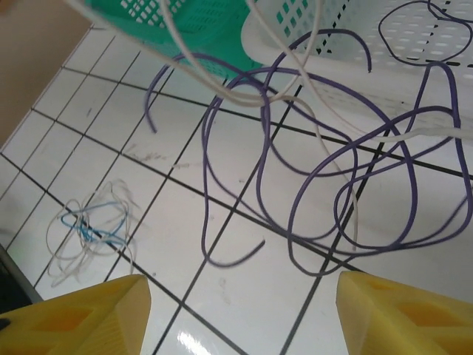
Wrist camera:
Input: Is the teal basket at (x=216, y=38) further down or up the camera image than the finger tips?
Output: up
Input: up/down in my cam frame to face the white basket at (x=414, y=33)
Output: up
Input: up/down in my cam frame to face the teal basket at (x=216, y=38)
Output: up
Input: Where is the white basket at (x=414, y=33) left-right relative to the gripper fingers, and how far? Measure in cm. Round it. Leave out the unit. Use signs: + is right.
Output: 17
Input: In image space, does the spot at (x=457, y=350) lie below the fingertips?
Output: yes
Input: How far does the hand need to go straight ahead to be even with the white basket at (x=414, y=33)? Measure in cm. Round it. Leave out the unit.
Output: 24
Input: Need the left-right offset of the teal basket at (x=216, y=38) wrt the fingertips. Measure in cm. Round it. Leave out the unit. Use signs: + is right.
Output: -2
